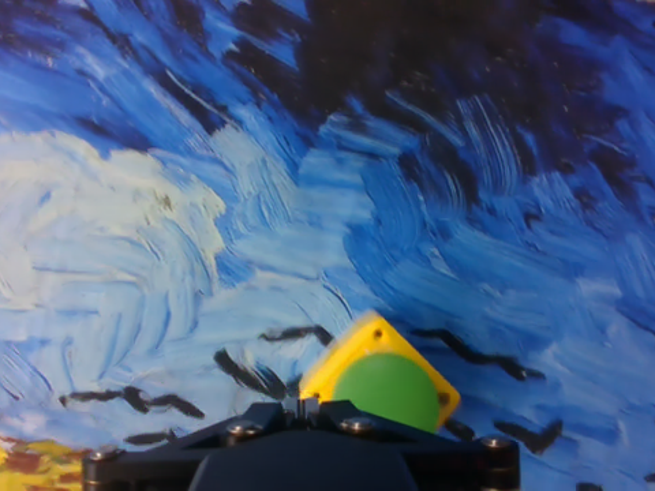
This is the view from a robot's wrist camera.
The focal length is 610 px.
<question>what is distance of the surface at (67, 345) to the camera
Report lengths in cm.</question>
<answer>39.7</answer>
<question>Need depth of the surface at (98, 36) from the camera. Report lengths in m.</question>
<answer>0.396</answer>
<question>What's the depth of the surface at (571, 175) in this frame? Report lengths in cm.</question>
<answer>40.2</answer>
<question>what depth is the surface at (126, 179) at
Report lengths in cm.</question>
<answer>39.7</answer>
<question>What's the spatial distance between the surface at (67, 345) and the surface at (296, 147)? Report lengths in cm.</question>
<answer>19.6</answer>
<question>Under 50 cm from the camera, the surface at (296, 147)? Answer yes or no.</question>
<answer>yes</answer>
